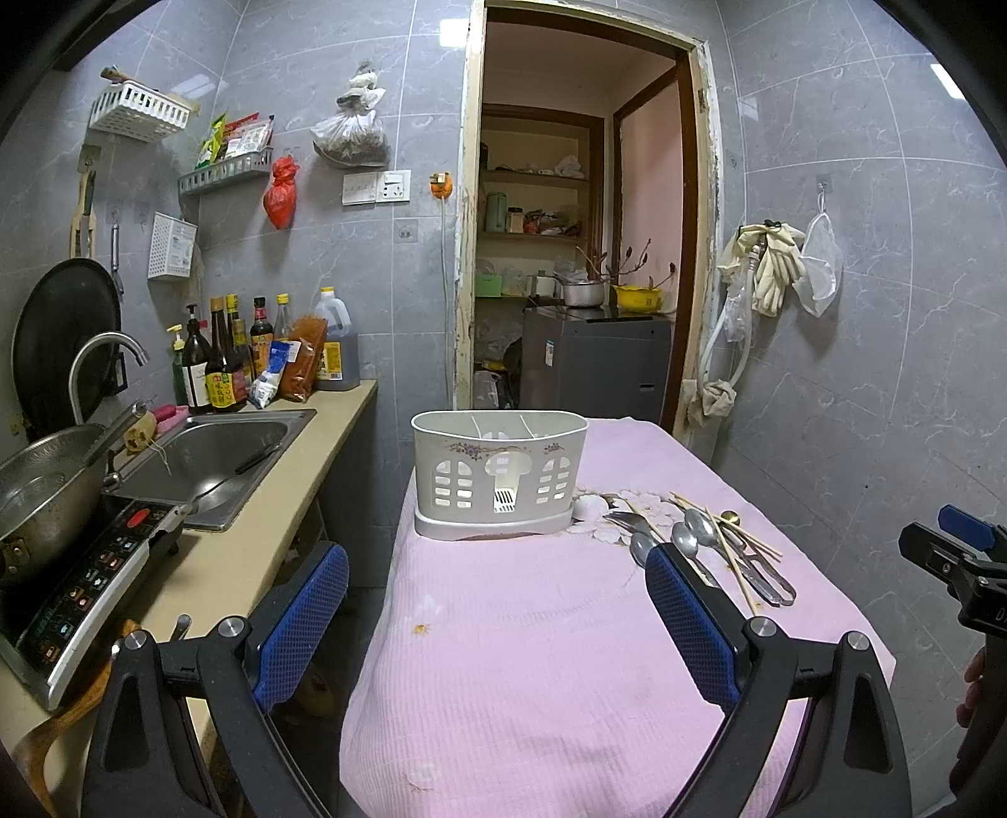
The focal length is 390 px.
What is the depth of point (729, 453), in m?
1.09
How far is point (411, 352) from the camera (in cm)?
96.4
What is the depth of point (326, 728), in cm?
71.4
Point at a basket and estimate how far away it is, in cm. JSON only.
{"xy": [491, 472], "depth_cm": 38.8}
